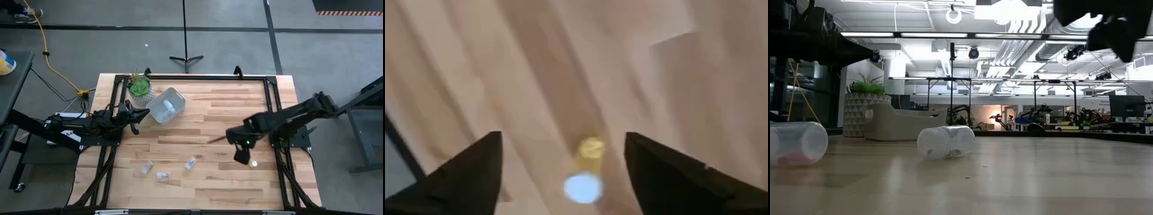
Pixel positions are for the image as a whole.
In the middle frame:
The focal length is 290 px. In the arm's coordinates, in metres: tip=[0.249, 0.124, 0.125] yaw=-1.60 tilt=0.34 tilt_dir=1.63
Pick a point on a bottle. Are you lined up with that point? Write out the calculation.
Bottle: pixel (585, 177)
Spot straight below the gripper: (613, 51)
Offset right in the image ≈ -0.008 m
Offset up in the image ≈ -0.091 m
Image right, in the arm's axes = (cos(yaw), sin(yaw)) = (cos(-1.60), sin(-1.60)) = (-0.029, -1.000)
Image up, in the arm's axes = (-sin(yaw), cos(yaw)) = (1.000, -0.029)
Move = offset right × image right + offset up × image up = -0.008 × (-0.029, -1.000) + (-0.091) × (1.000, -0.029) = (-0.091, 0.011) m
New position = tip + move = (0.249, 0.124) + (-0.091, 0.011) = (0.158, 0.135) m
Distance to move = √((-0.091)² + 0.011²) = 0.092 m
Lined up (within 0.02 m)? 0.092 ≥ 0.02, so no
